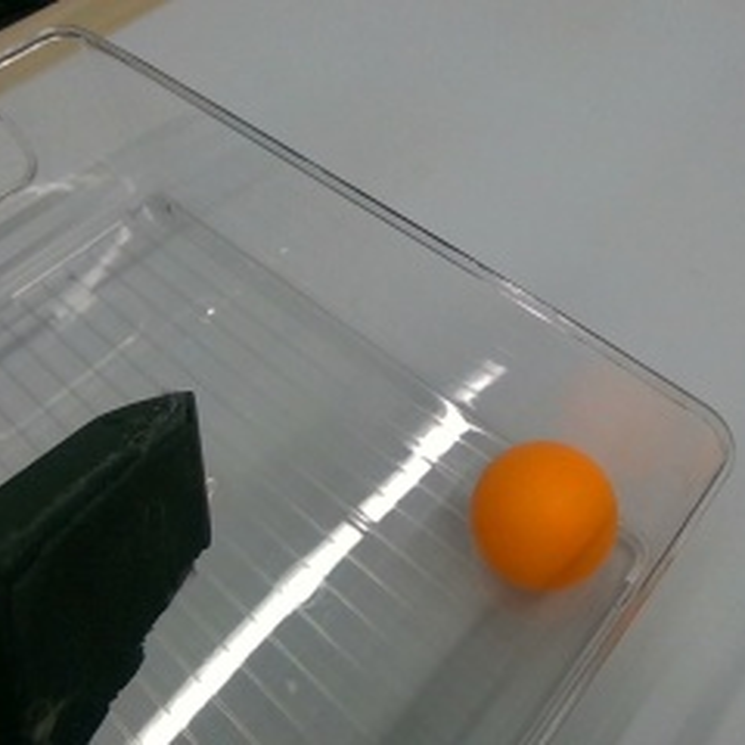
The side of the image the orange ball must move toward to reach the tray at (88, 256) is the left.
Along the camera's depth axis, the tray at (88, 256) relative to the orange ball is farther.
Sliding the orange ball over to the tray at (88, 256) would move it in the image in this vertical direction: up.
